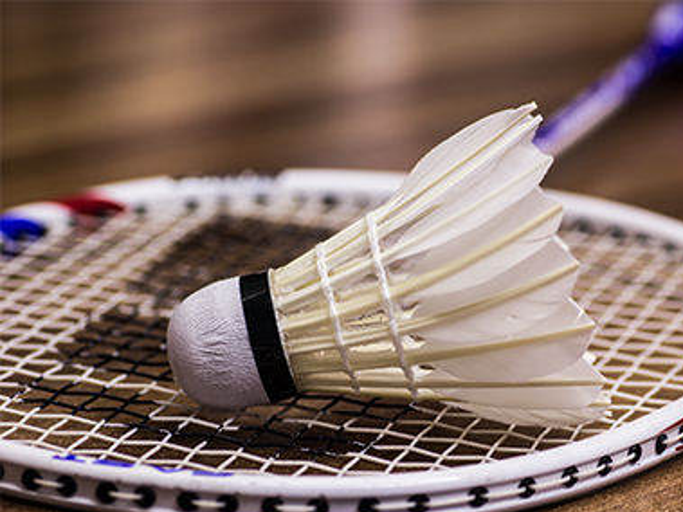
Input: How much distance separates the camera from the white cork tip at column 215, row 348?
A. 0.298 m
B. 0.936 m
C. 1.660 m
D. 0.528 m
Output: A
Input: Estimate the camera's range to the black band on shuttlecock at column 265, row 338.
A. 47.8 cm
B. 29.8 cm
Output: B
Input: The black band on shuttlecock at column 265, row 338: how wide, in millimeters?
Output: 6 mm
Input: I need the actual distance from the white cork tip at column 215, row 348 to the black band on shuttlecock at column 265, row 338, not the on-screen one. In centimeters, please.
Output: 1.0 cm
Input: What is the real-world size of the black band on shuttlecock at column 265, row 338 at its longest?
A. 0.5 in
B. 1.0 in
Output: B
